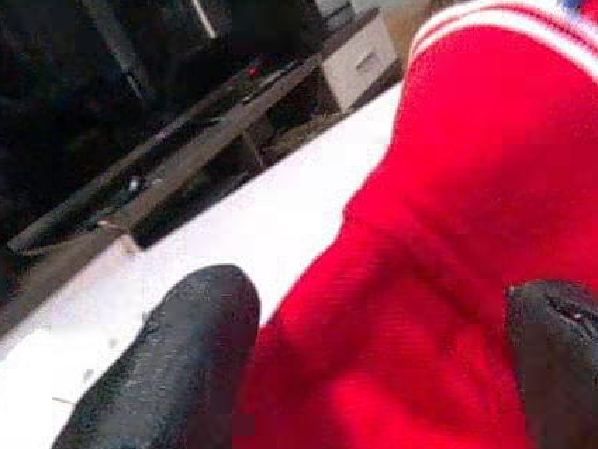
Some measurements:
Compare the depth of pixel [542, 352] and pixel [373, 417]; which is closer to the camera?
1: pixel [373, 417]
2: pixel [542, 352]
2
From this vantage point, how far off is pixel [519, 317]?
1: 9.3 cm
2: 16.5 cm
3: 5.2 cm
1
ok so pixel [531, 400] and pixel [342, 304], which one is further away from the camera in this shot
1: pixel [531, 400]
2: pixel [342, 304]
2
